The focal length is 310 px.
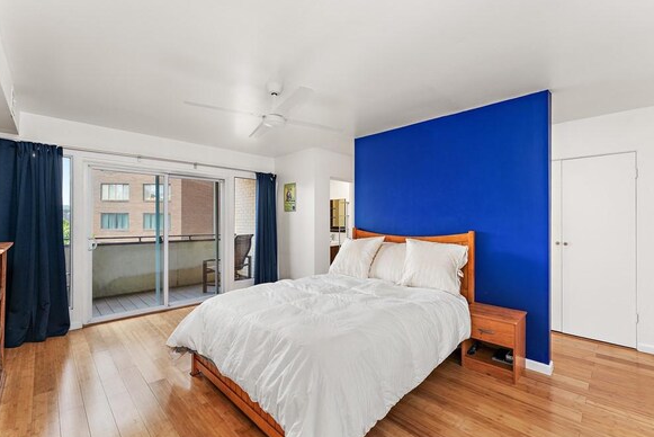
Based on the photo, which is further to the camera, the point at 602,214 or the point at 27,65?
the point at 602,214

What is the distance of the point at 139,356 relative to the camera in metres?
2.92

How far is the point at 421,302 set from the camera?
233 centimetres

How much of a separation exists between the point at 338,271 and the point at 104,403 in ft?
7.18

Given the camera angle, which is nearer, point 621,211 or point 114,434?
point 114,434

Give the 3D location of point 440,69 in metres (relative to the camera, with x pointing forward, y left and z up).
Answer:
(2.30, -0.86, 1.12)

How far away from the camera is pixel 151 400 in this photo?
2.20m

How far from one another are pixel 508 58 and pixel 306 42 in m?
1.40

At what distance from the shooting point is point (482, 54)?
2081mm

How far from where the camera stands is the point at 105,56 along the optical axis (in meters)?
2.25

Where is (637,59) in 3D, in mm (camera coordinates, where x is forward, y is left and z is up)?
(2062, -2156, 1103)

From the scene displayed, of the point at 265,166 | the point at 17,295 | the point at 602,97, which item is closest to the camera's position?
the point at 602,97

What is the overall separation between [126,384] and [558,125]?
485 centimetres

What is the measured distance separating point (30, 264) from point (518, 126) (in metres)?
4.96

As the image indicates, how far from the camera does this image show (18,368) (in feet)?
8.80

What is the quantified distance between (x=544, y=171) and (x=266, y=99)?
2.55 meters

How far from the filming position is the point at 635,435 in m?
1.75

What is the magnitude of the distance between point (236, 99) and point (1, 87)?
1.57m

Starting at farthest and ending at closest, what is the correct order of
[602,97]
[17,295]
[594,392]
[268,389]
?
[17,295], [602,97], [594,392], [268,389]

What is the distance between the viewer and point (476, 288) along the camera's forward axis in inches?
117

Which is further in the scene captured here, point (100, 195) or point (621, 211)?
point (100, 195)

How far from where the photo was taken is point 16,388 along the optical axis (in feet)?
7.77

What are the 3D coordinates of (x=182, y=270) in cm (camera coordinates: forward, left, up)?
(481, 220, -80)
